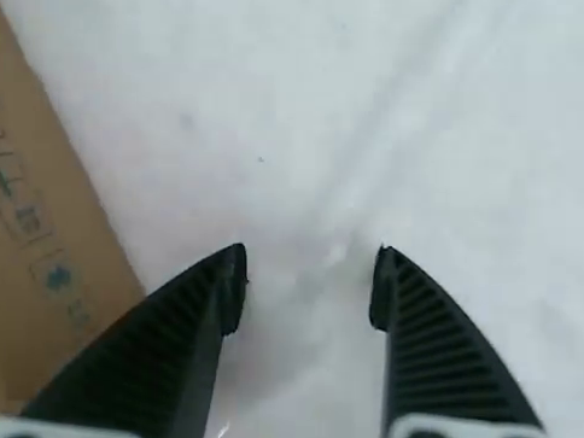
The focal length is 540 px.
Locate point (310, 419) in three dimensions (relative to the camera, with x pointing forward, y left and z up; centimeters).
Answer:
(16.6, -0.6, -6.1)

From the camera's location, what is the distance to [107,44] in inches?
5.86

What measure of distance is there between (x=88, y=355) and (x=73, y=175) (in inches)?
2.62

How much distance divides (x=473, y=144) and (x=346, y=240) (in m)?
0.042

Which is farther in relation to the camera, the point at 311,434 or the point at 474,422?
the point at 311,434

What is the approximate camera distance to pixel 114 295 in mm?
146

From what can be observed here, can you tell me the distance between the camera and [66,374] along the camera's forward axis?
9.1 cm

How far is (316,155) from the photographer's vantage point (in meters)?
0.148

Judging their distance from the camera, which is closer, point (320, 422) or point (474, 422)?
point (474, 422)

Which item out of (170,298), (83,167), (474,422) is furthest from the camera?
(83,167)

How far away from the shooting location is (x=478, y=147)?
0.140 m

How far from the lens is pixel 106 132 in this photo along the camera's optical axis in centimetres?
15.4

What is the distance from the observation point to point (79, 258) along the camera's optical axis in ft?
0.453

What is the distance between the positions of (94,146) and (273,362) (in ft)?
0.270

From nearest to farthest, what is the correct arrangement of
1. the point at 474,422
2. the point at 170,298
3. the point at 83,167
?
the point at 474,422, the point at 170,298, the point at 83,167

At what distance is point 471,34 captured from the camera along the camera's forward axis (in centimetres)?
13.2

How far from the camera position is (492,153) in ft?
0.458

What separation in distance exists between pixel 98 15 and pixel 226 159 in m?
0.052

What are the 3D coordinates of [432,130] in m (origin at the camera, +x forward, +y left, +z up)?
(0.140, -0.036, 0.023)

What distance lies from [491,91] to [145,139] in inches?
3.68

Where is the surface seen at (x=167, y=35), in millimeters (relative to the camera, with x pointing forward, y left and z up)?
(146, 34, 50)
